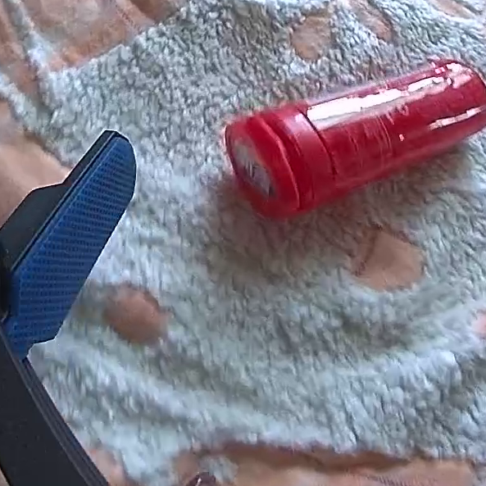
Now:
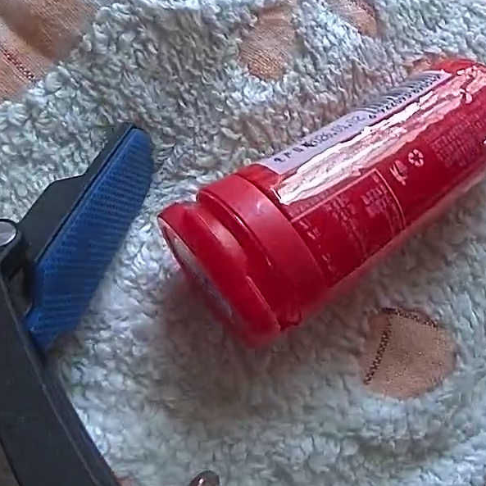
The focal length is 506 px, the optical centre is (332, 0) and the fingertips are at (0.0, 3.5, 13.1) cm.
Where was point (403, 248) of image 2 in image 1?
[393, 186]
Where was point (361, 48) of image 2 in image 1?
[377, 48]
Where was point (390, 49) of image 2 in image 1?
[400, 52]
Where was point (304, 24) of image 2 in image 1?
[337, 26]
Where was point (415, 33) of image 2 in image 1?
[420, 44]
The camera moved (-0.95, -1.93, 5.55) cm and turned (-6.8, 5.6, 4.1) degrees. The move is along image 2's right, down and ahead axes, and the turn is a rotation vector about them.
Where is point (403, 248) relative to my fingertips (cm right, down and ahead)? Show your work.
Match in image 1: (393, 186)
Lens distortion: too large to triangulate
Estimated depth: about 11.2 cm
Right of the camera: about 1.7 cm
Down from the camera: about 6.1 cm
From the fingertips = (right, down, depth) - fingertips = (1.7, 6.1, 11.2) - (0.0, 3.5, 13.1) = (1.7, 2.6, -1.9) cm
Between the fingers? no
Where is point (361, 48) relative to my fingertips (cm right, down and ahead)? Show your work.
Match in image 1: (377, 48)
Lens distortion: small
Without the rotation = (377, 48) rotated by (6.8, -5.6, -4.1) degrees = (328, -14)
Parallax in y = -14 - 48 = -62 px
Pixels from centre = -14 - 0 = -14 px
Depth = (focal length * move down - pixels from centre * move ahead) / parallax = (506 * (-1.93) - (-14) * 5.55) / (-62) = (-976.58 - (-77.7)) / (-62) = -898.88 / (-62) = 14.5 cm
Right of the camera = (x - centre x) * depth / focal length = (361 - 332) * 14.5 / 506 = 0.8 cm
Down from the camera = (y - centre y) * depth / focal length = (48 - 0) * 14.5 / 506 = 1.4 cm
From the fingertips = (right, down, depth) - fingertips = (0.8, 1.4, 14.5) - (0.0, 3.5, 13.1) = (0.8, -2.1, 1.4) cm
Between the fingers? no
